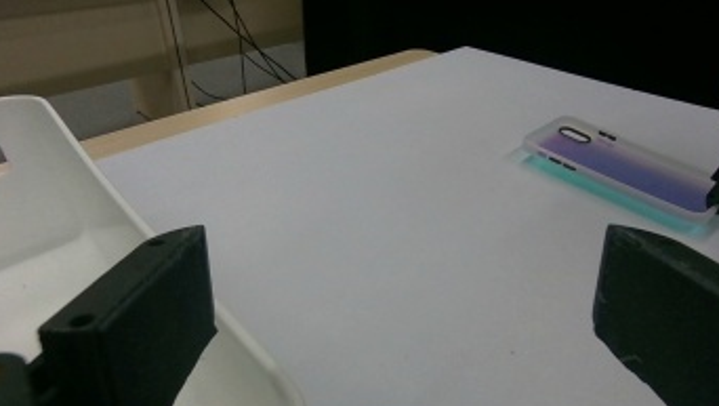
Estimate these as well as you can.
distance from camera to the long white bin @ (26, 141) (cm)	27.0
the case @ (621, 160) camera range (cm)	38.2
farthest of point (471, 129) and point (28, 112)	point (471, 129)
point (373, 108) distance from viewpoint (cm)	50.2
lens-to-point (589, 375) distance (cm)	22.2
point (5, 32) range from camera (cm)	133.6
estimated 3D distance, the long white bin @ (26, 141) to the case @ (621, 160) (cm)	43.3
